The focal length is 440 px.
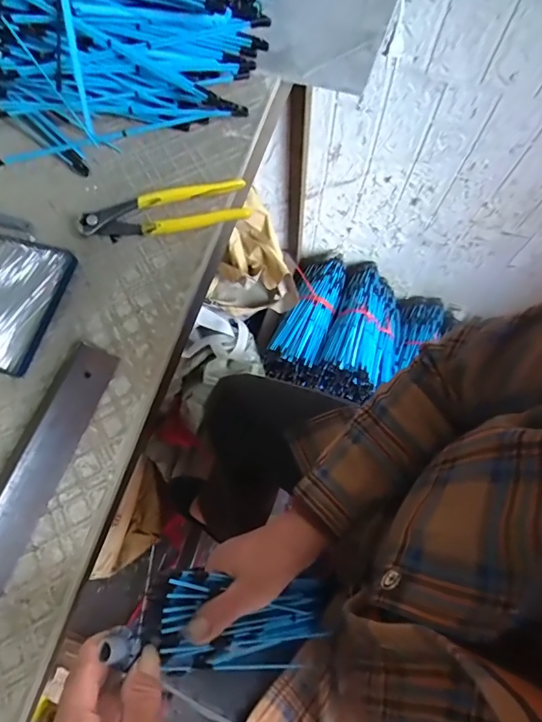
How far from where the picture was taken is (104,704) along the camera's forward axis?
0.847 ft

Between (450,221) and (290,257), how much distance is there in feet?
1.376

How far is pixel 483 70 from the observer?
576mm

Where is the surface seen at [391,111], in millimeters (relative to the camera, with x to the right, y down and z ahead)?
(190, -391, 697)

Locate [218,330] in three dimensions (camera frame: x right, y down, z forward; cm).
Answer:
(-11.7, -6.8, 98.1)

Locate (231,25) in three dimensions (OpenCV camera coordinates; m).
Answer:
(-0.039, -0.331, 0.438)

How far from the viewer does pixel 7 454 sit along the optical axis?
0.376 meters

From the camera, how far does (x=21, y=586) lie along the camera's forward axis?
0.342m

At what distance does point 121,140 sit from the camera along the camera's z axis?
18.73 inches

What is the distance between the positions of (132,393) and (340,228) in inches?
29.85

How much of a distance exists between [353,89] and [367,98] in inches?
9.09

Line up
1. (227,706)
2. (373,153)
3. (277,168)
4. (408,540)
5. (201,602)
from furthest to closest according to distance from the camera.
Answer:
(277,168) > (373,153) > (227,706) > (201,602) > (408,540)

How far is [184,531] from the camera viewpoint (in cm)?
101.9

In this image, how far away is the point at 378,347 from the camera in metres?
1.041

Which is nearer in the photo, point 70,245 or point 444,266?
point 70,245

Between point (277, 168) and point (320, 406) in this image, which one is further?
point (277, 168)

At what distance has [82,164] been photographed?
467mm

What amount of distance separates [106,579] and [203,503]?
1.261ft

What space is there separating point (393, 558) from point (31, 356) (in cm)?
34.6

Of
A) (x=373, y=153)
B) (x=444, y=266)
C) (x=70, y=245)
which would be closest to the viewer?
(x=70, y=245)

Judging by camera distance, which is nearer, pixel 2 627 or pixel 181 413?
pixel 2 627

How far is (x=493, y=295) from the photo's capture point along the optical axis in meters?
1.048

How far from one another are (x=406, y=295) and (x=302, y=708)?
93.2cm
